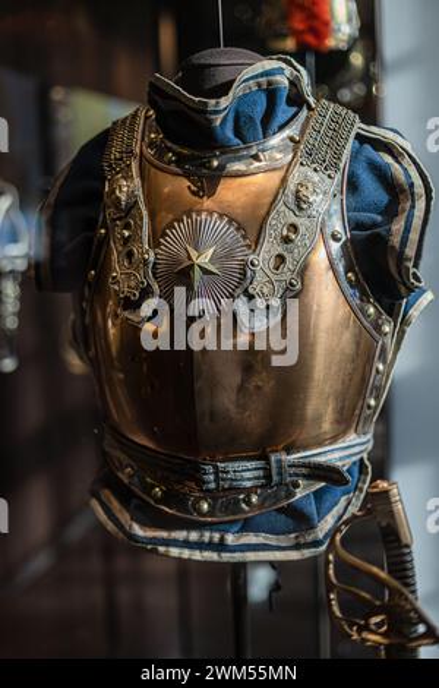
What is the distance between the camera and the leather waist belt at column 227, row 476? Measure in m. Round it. 1.67 meters.
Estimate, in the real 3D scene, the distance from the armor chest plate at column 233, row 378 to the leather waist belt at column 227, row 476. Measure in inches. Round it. 5 inches.
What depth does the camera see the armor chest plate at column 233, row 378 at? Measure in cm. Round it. 166 centimeters.
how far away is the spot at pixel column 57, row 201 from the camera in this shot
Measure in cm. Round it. 177 centimeters.
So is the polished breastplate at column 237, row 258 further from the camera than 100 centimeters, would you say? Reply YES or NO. YES.
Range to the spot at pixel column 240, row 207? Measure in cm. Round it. 166 centimeters.
